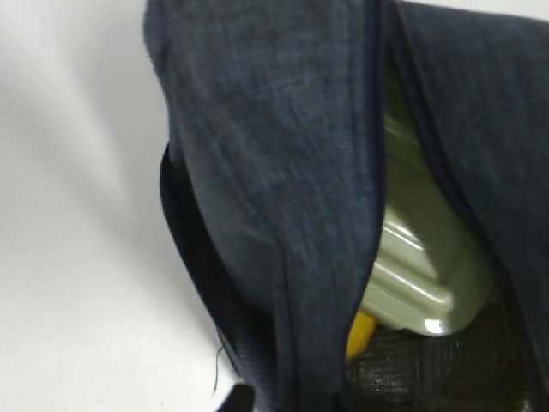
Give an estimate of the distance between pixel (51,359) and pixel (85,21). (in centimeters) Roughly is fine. Roughly 22 cm
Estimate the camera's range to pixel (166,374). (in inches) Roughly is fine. Roughly 12 in
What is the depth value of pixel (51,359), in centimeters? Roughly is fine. Roughly 28 cm
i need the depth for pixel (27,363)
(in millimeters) Roughly 275 mm
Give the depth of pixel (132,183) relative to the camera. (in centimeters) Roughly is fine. Roughly 29 cm
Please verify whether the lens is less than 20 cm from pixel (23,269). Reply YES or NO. NO
